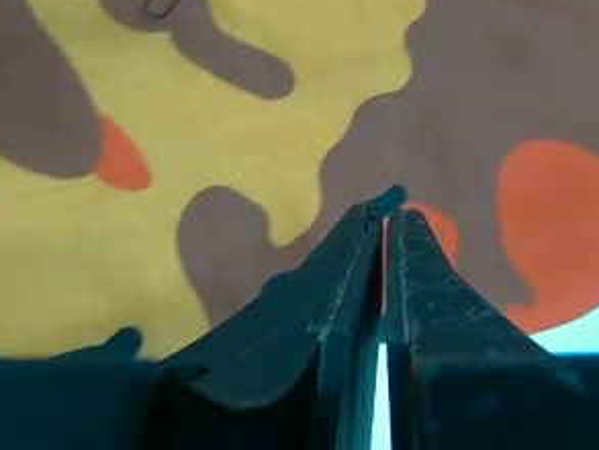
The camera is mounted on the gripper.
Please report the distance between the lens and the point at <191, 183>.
Approximately 24.9cm.
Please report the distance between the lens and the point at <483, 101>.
Approximately 25.9cm.
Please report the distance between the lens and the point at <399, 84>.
Approximately 25.3cm.
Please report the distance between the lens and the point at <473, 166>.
Approximately 26.4cm.
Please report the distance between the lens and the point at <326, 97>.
Approximately 24.9cm.
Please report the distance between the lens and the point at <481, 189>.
Approximately 26.7cm.
